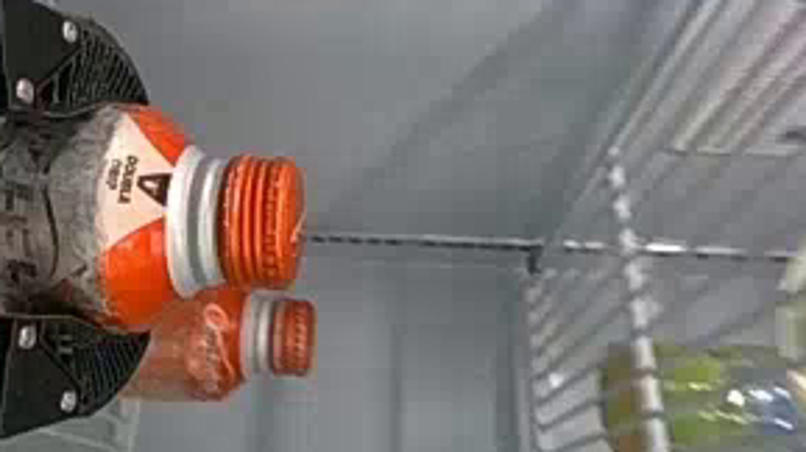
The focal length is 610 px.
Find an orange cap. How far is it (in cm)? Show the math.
Pixel: (260, 224)
Edge pixels: (262, 160), (262, 285)
Size in pixels = 285 - 160 = 125 px
Real size: about 3.5 cm
Distance = focal length * real size / size in pixels = 610 * 3.5 / 125 = 17.1 cm
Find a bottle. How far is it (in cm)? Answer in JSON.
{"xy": [79, 219], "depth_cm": 14.9}
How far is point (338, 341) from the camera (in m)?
0.456
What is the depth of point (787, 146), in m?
0.320
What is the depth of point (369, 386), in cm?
44.3
